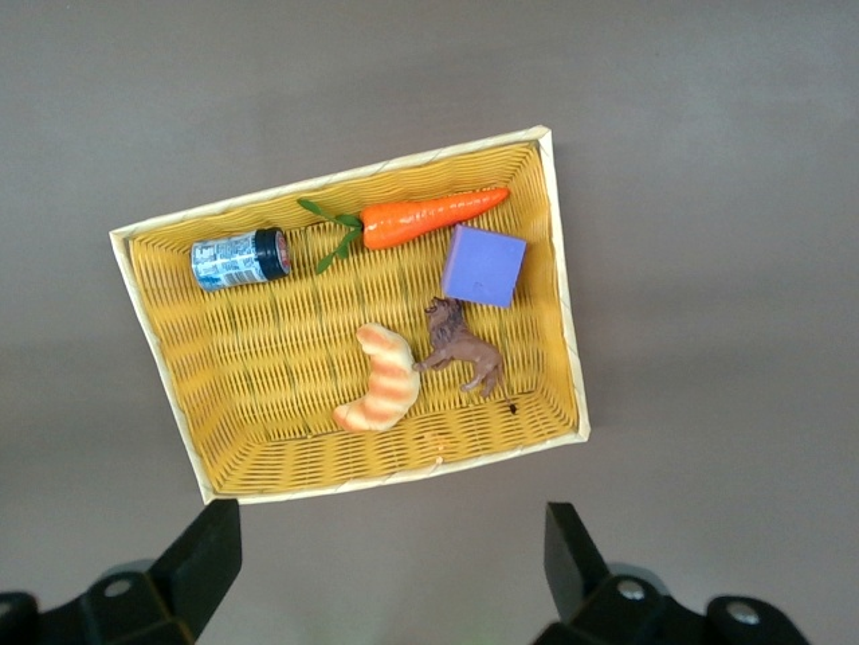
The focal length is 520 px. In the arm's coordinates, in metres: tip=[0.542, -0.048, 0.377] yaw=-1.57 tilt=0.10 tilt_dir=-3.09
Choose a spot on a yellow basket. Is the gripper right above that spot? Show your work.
Yellow basket: at (148, 289)
Going straight down, the gripper lands at: (416, 305)
Gap right in the picture ≈ -0.245 m
Gap up in the picture ≈ 0.027 m
Picture right, in the arm's axes = (cos(yaw), sin(yaw)) = (cos(-1.57), sin(-1.57)) = (0.001, -1.000)
Picture up, in the arm's axes = (-sin(yaw), cos(yaw)) = (1.000, 0.001)
Move = gap right × picture right + gap up × picture up = -0.245 × (0.001, -1.000) + 0.027 × (1.000, 0.001) = (0.027, 0.245) m
New position = tip + move = (0.542, -0.048) + (0.027, 0.245) = (0.569, 0.197) m
Distance to move = √(0.027² + 0.245²) = 0.246 m
Lined up (within 0.02 m)? 0.246 ≥ 0.02, so no
